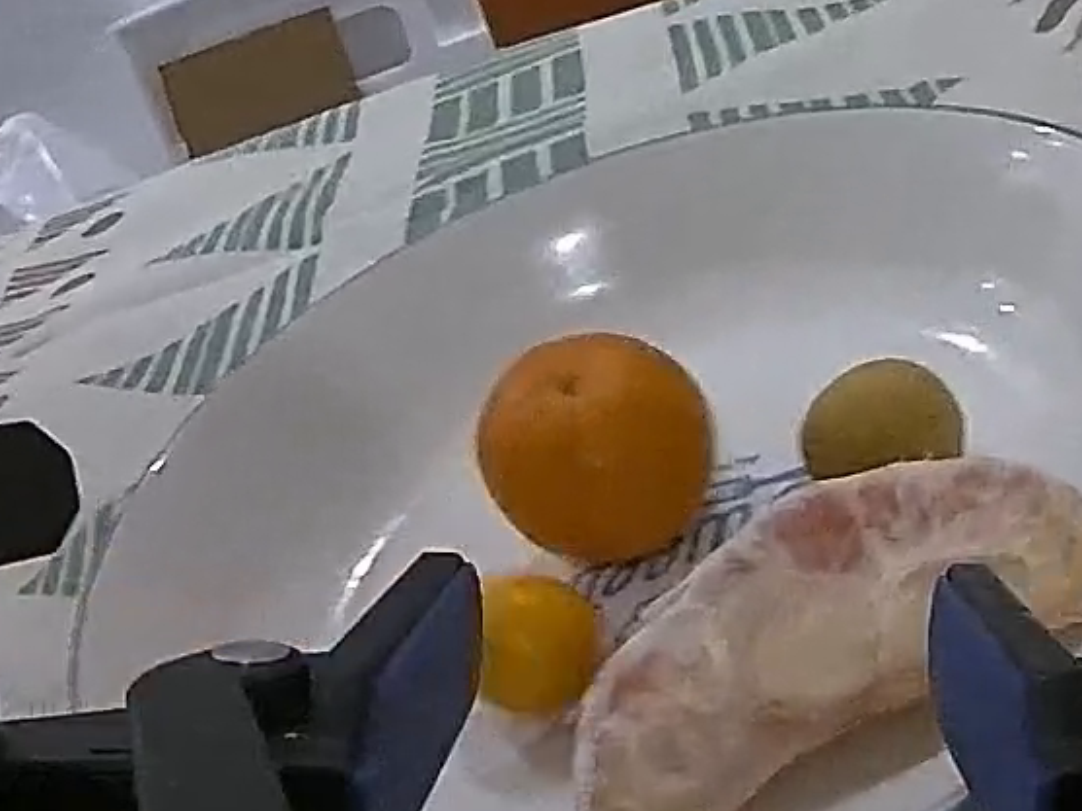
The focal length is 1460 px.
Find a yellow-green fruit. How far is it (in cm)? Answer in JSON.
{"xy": [888, 411], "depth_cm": 23.5}
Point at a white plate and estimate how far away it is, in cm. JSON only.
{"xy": [1007, 251], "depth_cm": 26.2}
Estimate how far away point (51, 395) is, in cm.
38.0
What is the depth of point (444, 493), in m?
0.285
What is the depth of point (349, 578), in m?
0.268
